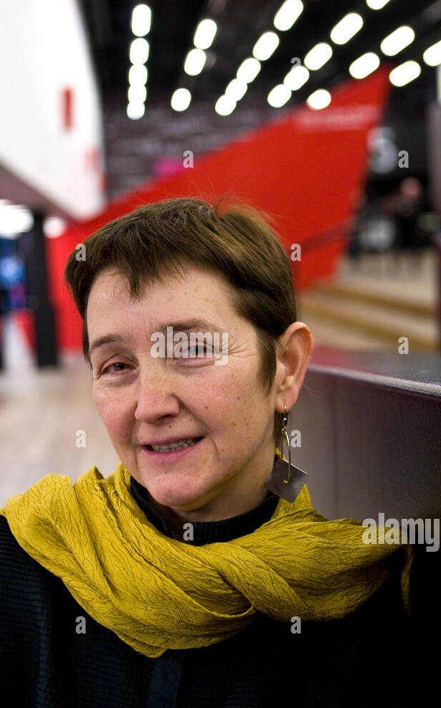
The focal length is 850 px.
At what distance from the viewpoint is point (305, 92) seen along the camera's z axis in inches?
847

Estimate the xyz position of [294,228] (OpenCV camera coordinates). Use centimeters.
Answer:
(107, -182, 1248)

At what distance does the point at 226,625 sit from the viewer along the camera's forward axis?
109cm

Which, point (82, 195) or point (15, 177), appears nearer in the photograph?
point (15, 177)

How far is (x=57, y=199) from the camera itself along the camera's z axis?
10.5m

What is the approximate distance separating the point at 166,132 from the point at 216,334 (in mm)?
21276

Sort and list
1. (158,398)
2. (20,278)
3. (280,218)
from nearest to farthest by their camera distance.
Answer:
(158,398), (280,218), (20,278)

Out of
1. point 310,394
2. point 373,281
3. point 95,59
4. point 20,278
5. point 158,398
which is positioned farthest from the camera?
point 20,278

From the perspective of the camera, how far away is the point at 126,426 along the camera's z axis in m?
1.12

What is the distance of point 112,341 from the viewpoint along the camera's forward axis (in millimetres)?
1119

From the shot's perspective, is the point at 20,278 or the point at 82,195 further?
the point at 20,278

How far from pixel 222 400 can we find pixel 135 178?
21.1 meters

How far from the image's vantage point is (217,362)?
110cm

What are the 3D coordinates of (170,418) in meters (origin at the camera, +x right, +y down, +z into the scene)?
(-0.06, 0.08, 1.10)

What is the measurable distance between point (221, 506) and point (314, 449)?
891 mm

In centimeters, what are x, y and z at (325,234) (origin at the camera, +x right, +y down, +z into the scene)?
(146, -166, 1205)

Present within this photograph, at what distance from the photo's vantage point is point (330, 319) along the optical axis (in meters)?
11.1

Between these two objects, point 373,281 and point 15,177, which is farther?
point 373,281

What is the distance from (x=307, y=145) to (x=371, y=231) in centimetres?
735

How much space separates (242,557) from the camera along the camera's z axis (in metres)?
1.08

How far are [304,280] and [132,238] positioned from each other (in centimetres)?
1312

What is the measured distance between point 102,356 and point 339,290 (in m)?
11.5

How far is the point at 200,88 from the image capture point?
2098 cm
